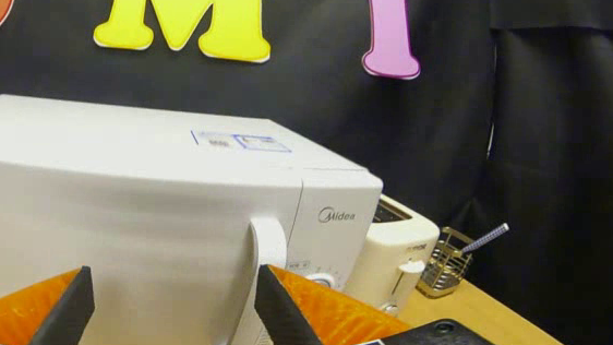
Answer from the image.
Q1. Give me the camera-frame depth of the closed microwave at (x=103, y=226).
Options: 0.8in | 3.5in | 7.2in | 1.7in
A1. 7.2in

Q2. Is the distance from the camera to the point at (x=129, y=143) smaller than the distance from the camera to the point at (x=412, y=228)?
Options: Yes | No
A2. Yes

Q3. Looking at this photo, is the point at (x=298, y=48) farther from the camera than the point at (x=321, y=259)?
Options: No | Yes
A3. Yes

